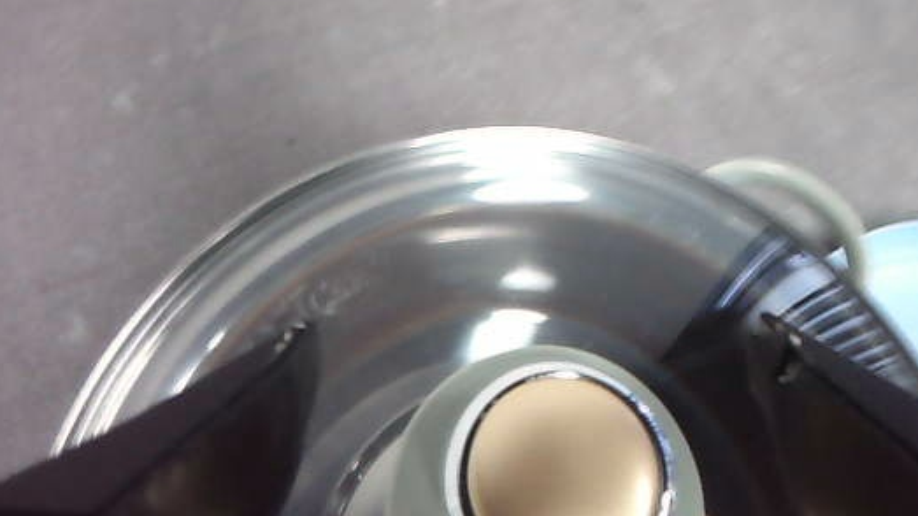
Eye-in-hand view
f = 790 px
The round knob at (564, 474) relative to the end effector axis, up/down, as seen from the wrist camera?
3.9 centimeters down
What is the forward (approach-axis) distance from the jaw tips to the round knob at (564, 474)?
about 1.4 centimeters
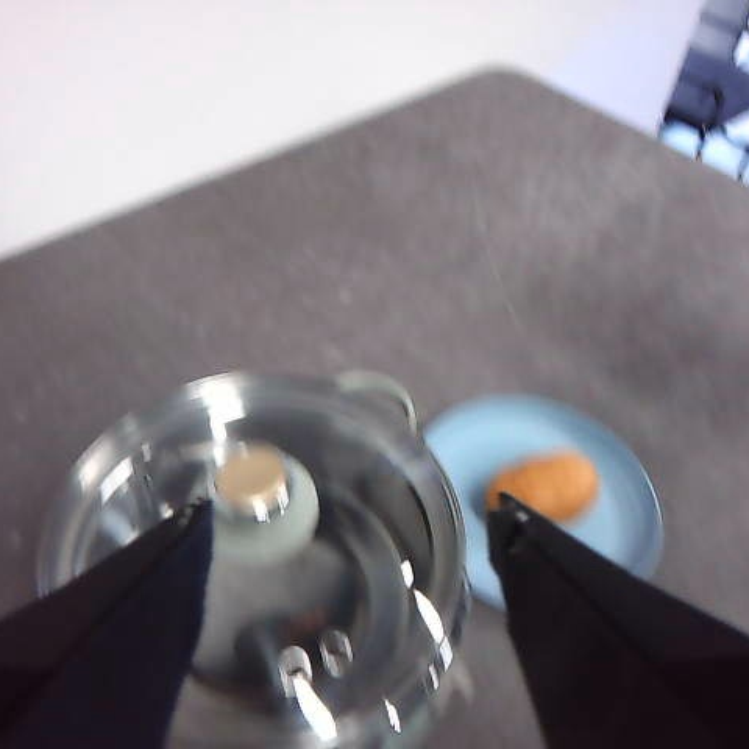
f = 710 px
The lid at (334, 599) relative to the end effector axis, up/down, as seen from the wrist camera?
19.9 centimeters down
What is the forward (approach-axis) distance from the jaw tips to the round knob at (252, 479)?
about 21.6 centimeters
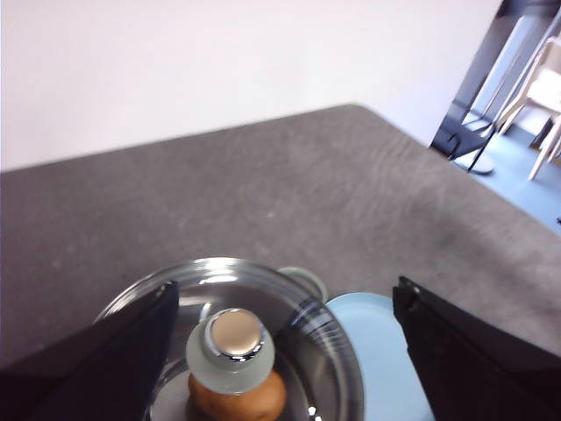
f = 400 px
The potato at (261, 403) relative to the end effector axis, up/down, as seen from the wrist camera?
20.2 centimeters down
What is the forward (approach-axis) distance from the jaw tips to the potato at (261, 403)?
about 14.7 centimeters
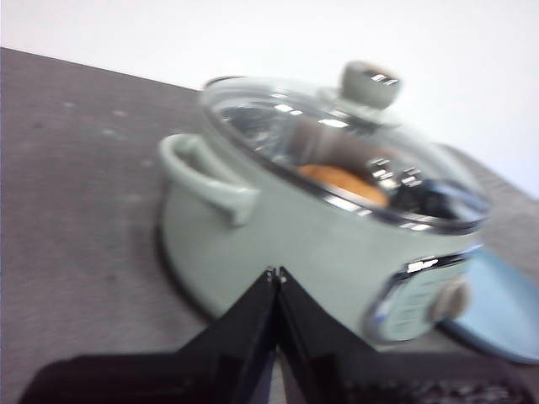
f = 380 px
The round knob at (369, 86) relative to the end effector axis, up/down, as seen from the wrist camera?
5.4 centimeters up
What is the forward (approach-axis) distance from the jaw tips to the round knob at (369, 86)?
about 16.7 centimeters
